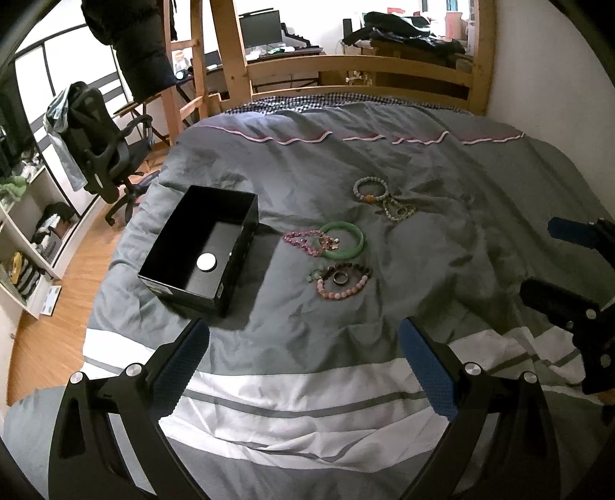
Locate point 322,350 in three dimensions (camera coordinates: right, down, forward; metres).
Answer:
(0.019, 0.103, 0.243)

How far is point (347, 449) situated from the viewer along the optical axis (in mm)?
168

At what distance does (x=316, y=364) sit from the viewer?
0.233 metres

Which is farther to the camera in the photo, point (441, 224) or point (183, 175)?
point (183, 175)

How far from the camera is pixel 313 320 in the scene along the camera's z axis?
0.932 ft

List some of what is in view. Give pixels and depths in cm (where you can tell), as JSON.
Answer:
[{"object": "pale bead bracelet", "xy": [370, 189]}, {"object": "office chair", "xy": [100, 146]}, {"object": "green bangle", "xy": [344, 240]}, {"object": "open black box", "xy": [200, 250], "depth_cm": 35.5}, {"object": "pink bead bracelet", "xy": [306, 239]}]

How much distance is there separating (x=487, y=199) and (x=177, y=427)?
59.5 centimetres

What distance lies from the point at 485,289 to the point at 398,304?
0.357ft

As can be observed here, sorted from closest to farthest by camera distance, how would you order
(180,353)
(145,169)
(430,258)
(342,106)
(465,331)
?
(180,353) → (465,331) → (430,258) → (342,106) → (145,169)

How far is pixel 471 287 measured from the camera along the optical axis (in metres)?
0.216

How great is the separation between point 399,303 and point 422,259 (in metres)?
0.064

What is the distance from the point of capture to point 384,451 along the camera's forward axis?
0.149 meters

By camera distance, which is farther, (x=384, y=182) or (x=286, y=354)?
(x=384, y=182)

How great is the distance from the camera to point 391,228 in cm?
35.2

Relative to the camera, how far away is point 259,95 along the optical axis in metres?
0.836

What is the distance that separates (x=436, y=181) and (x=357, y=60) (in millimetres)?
730

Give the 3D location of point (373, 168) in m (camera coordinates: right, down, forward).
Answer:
(0.134, -0.171, 0.433)

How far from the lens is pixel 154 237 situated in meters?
0.337
